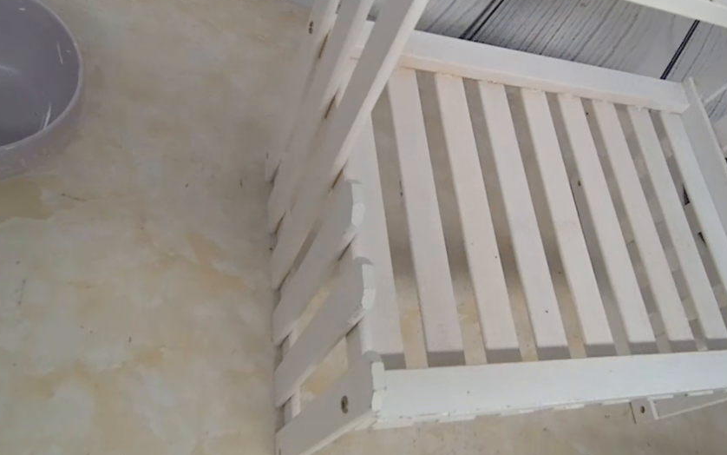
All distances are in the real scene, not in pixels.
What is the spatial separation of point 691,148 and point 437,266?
0.761ft

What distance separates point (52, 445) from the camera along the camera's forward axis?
32.5 centimetres

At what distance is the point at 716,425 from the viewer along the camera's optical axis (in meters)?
0.47

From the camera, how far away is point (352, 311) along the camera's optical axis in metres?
0.25

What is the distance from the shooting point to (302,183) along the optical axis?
0.36m

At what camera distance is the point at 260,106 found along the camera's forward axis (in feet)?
1.50

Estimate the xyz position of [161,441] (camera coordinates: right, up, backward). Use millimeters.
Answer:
(-111, -112, -342)

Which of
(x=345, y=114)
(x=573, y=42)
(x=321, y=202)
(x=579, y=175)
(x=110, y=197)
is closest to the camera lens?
(x=345, y=114)

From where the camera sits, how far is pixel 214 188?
416 mm

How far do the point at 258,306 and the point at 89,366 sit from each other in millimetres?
100

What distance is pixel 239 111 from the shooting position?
0.45 metres

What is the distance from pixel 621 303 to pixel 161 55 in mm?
359

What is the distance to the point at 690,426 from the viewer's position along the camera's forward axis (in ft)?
1.53

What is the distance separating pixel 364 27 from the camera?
0.856 ft

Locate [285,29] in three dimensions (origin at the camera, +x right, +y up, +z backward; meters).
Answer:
(-0.063, 0.157, -0.496)

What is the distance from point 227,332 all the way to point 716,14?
1.013 feet

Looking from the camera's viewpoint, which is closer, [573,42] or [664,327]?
[664,327]

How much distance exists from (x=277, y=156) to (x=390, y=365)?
0.20 meters

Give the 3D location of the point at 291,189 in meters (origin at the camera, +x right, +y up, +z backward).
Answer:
(-0.044, 0.023, -0.378)

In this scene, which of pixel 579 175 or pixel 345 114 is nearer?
pixel 345 114

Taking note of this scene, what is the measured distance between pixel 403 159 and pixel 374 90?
0.08 m

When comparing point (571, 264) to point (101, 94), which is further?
point (101, 94)

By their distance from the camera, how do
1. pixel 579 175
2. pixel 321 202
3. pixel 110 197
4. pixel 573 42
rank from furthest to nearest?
pixel 573 42, pixel 110 197, pixel 579 175, pixel 321 202
